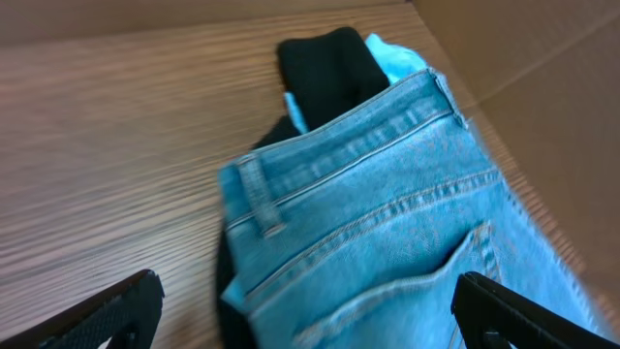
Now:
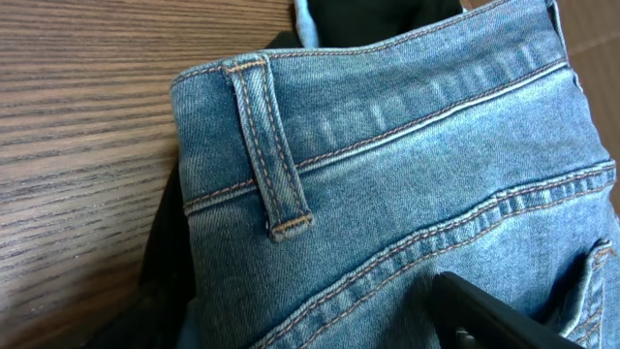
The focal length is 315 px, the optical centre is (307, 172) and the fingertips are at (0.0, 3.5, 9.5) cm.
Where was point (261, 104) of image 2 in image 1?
[253, 176]
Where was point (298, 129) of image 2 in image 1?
[273, 185]
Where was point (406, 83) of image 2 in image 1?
[333, 149]
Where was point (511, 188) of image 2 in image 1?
[398, 198]
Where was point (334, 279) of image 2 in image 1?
[295, 255]
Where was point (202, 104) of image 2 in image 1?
[229, 181]
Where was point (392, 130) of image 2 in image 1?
[324, 176]
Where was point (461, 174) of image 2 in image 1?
[366, 194]
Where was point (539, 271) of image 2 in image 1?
[427, 244]
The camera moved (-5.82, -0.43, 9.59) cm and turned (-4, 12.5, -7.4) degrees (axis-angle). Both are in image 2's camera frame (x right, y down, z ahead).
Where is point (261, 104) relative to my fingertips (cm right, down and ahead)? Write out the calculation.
Match in image 1: (253, 176)
Lens distortion: small
With the camera's turn undone = (253, 176) rotated by (4, -12.5, 7.4) degrees = (180, 141)
Shift in x = 180 - 261 = -81 px
Pixels from centre = 180 - 307 = -127 px
Depth = (focal length * move right - pixels from centre * move ahead) / shift = (315 * (-5.82) - (-127) * 9.59) / (-81) = (-1833.3 - (-1217.93)) / (-81) = -615.37 / (-81) = 7.6 cm
Right of the camera = (x - centre x) * depth / focal length = (261 - 307) * 7.6 / 315 = -1.1 cm
Down from the camera = (y - centre y) * depth / focal length = (104 - 172) * 7.6 / 315 = -1.6 cm
Offset = (right, down, depth) - fingertips = (-1.1, -1.6, 7.6) - (0.0, 3.5, 9.5) = (-1.1, -5.1, -1.9) cm
Is that point where the fingertips would close? no
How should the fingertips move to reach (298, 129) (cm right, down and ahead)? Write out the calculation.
Match in image 1: (273, 185)
Lens distortion: small
With the camera's turn undone = (273, 185) rotated by (4, -12.5, 7.4) degrees = (201, 154)
Shift in x = 201 - 298 = -97 px
Pixels from centre = 201 - 307 = -106 px
Depth = (focal length * move right - pixels from centre * move ahead) / shift = (315 * (-5.82) - (-106) * 9.59) / (-97) = (-1833.3 - (-1016.54)) / (-97) = -816.76 / (-97) = 8.4 cm
Right of the camera = (x - centre x) * depth / focal length = (298 - 307) * 8.4 / 315 = -0.2 cm
Down from the camera = (y - centre y) * depth / focal length = (129 - 172) * 8.4 / 315 = -1.1 cm
Offset = (right, down, depth) - fingertips = (-0.2, -1.1, 8.4) - (0.0, 3.5, 9.5) = (-0.2, -4.6, -1.1) cm
Is that point where the fingertips would close? no
